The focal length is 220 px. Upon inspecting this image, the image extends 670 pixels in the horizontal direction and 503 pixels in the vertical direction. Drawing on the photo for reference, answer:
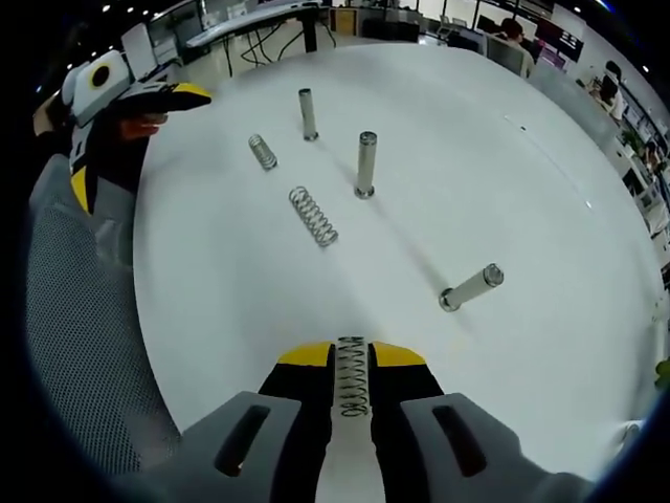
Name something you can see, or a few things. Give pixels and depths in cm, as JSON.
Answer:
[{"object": "spring", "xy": [353, 391], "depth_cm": 11.3}, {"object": "tabletop", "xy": [503, 157], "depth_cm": 20.7}]

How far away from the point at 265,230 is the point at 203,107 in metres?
0.338

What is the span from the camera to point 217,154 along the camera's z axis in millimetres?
213

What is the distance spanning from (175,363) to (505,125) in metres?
0.502

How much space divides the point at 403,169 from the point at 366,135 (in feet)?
0.244

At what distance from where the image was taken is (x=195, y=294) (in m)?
0.141

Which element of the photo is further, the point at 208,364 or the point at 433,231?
the point at 433,231

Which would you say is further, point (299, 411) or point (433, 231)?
point (433, 231)

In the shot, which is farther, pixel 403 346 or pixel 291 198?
pixel 291 198

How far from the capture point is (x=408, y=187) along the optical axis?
0.181 meters

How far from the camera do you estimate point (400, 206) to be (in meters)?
0.171

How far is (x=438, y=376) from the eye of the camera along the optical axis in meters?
0.115

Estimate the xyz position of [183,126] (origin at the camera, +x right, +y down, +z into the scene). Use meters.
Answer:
(-0.275, -0.206, 0.263)

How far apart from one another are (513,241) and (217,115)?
41.6 cm

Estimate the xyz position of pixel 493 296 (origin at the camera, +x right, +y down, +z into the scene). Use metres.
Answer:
(0.111, 0.037, 0.136)

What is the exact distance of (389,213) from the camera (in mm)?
169

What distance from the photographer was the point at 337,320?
0.441 ft

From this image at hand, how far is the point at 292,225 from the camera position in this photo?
0.166 metres
